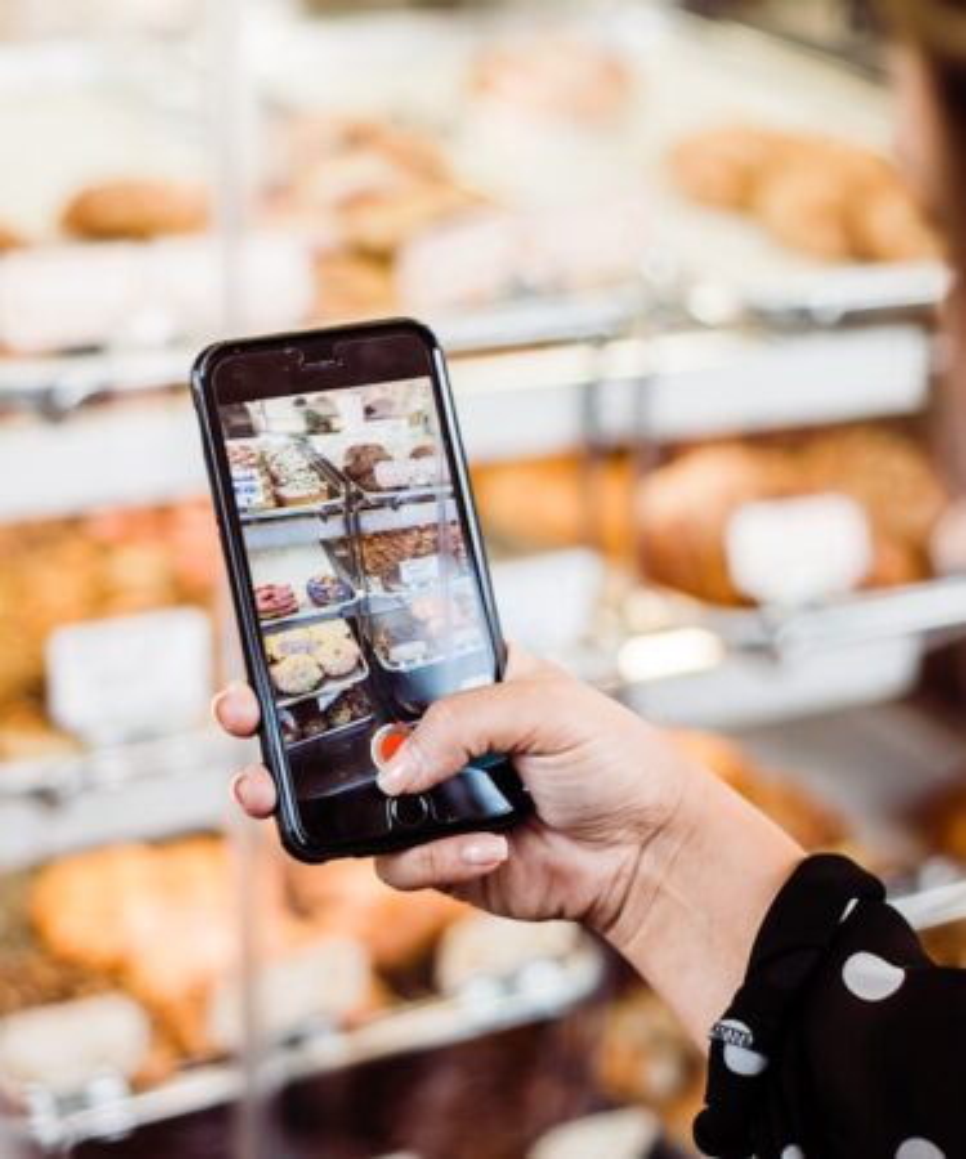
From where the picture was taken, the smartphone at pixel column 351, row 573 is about 784 mm away.
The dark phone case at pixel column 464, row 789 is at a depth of 792 mm.
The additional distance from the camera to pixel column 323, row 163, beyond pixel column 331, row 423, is 381 mm.
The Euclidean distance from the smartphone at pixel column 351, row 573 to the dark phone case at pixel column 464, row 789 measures 65 mm.
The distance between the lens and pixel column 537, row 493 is 1167 mm.
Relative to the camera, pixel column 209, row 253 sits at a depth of 1063 mm.
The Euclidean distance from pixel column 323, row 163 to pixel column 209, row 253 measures 120 mm.
